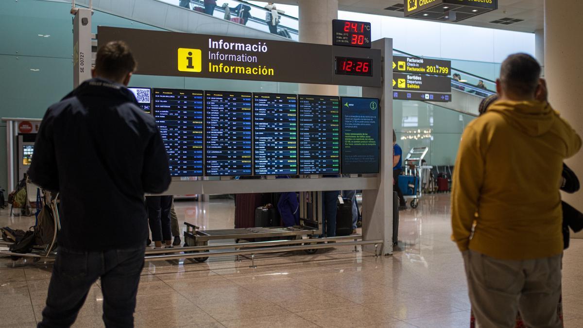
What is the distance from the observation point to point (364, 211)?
773 centimetres

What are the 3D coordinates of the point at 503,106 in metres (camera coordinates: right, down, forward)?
(0.90, -0.25, 2.38)

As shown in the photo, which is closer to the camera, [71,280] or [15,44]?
[71,280]

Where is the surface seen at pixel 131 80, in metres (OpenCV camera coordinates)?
(-4.44, -2.32, 15.59)

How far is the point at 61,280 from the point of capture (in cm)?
247

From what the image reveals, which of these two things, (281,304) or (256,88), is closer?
(281,304)

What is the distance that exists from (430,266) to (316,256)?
59.9 inches

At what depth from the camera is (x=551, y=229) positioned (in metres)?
2.38

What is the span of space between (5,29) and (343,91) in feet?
34.2

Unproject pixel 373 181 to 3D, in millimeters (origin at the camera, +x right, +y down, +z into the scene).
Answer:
(1086, 239, 7453)

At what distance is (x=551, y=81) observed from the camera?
900 centimetres

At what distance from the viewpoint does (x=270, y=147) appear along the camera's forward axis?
6867 mm

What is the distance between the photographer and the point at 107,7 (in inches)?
619

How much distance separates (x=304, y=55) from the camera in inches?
269

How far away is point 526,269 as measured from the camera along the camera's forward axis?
2361 mm

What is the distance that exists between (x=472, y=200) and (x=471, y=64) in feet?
66.7

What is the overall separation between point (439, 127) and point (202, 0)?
10.0 meters

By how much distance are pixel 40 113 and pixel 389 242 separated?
12.0m

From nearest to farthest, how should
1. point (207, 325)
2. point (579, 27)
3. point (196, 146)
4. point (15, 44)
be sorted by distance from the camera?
1. point (207, 325)
2. point (196, 146)
3. point (579, 27)
4. point (15, 44)

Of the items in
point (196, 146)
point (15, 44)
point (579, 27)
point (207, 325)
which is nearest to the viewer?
point (207, 325)

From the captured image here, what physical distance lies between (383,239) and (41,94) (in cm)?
1198

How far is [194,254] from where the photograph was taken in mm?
6438
